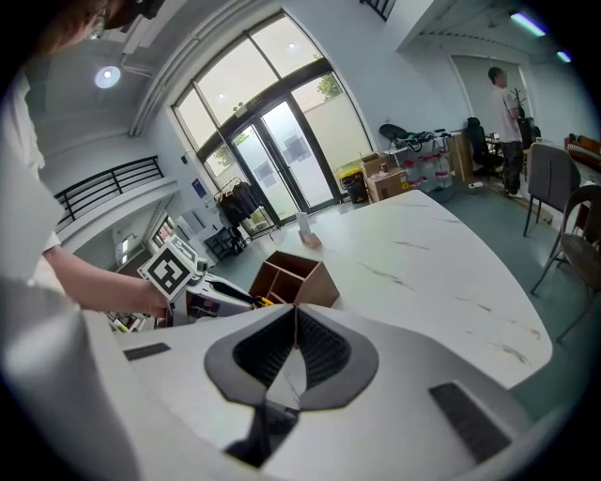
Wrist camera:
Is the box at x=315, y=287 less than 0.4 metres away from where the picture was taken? yes
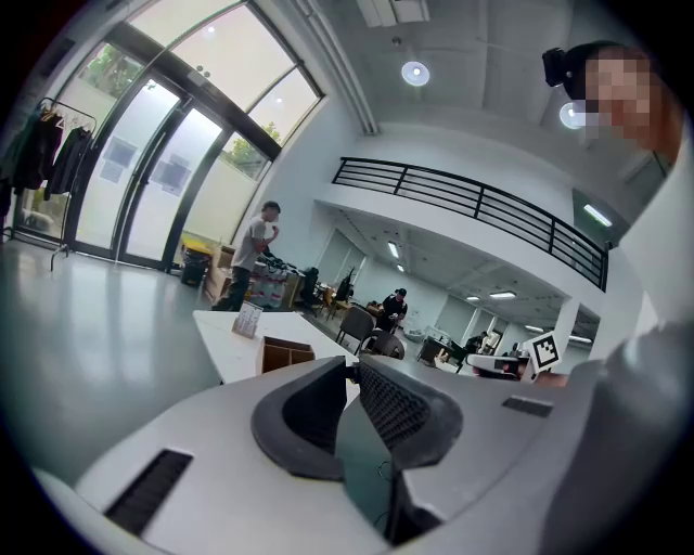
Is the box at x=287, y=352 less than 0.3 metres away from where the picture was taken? no
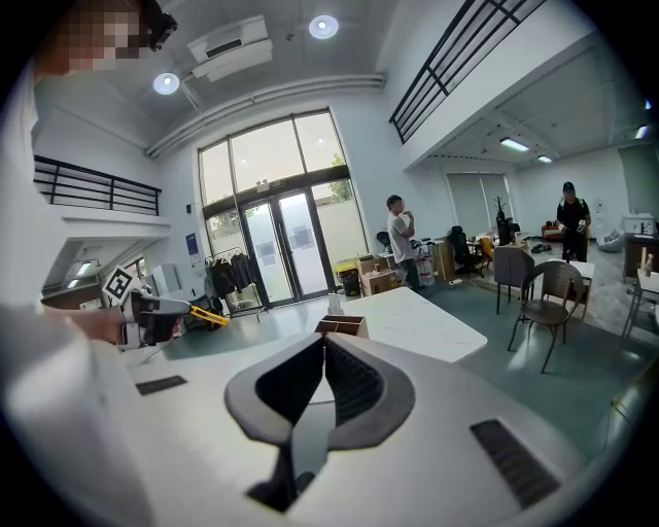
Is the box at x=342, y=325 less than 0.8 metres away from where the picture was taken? yes
